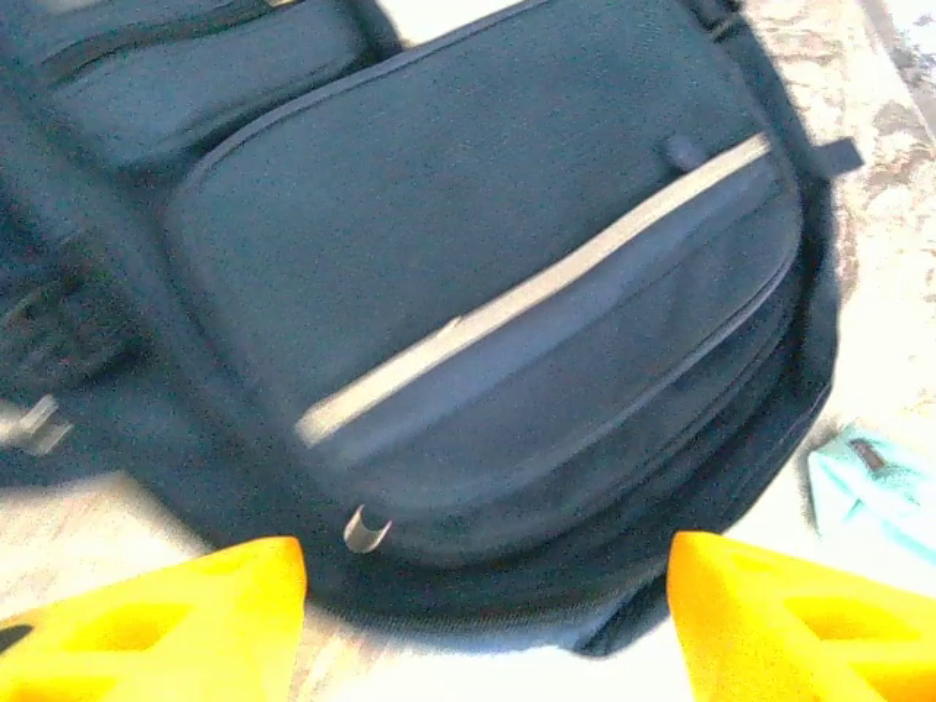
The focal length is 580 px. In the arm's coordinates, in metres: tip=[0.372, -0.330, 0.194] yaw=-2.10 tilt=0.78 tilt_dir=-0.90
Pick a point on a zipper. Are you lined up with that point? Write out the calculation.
Zipper: at (411, 364)
Going straight down, the gripper lands at: (367, 535)
Gap right in the image ≈ 0.010 m
Gap up in the image ≈ 0.059 m
Image right, in the arm's axes = (cos(yaw), sin(yaw)) = (cos(-2.10), sin(-2.10)) = (-0.505, -0.863)
Image up, in the arm's axes = (-sin(yaw), cos(yaw)) = (0.863, -0.505)
Move = gap right × image right + gap up × image up = 0.010 × (-0.505, -0.863) + 0.059 × (0.863, -0.505) = (0.046, -0.038) m
Goal = tip + move = (0.372, -0.330) + (0.046, -0.038) = (0.418, -0.368) m
Distance to move = √(0.046² + (-0.038)²) = 0.060 m
Lined up (within 0.02 m)? 0.060 ≥ 0.02, so no
